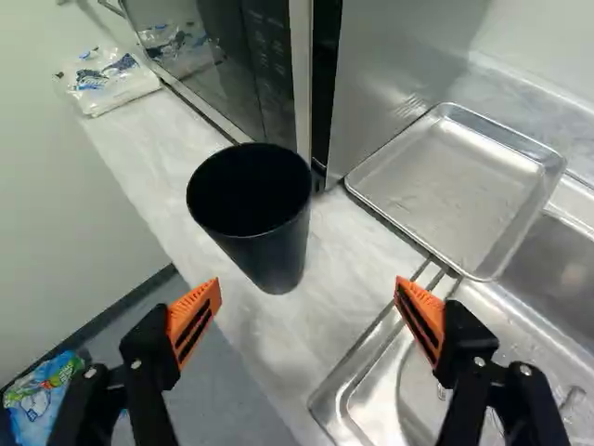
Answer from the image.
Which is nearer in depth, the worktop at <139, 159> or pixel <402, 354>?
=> pixel <402, 354>
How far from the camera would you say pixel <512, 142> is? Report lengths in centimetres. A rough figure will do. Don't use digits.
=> forty centimetres
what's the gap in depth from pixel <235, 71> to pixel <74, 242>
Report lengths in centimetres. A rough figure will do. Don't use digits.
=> fifty-one centimetres
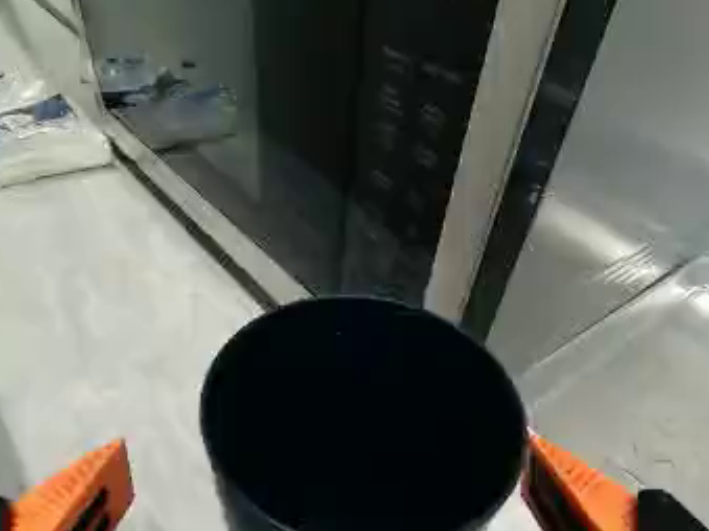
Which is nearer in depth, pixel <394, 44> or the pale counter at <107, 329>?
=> pixel <394, 44>
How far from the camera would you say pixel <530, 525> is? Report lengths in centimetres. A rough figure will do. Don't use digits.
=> twenty-eight centimetres
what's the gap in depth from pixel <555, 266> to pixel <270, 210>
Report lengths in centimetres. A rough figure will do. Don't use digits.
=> seven centimetres
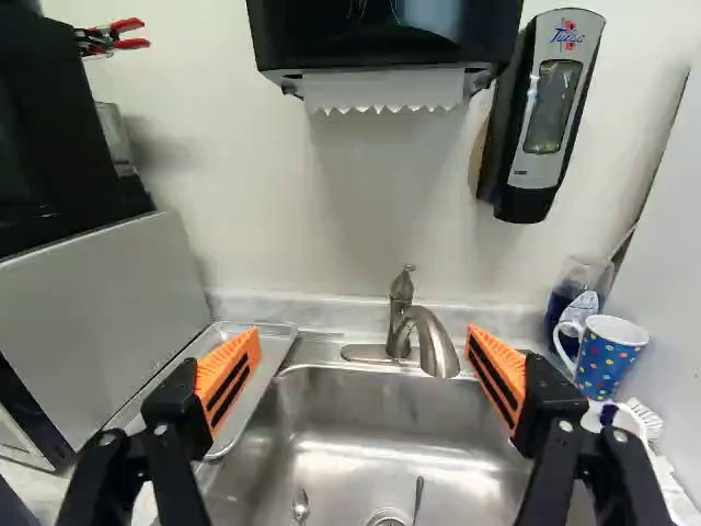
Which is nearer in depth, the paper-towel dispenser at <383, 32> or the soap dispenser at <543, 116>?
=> the paper-towel dispenser
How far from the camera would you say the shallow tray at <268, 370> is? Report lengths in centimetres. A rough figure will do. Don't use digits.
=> fifty-six centimetres
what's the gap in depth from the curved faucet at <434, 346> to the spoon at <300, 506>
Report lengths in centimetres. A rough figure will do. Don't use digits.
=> seventeen centimetres
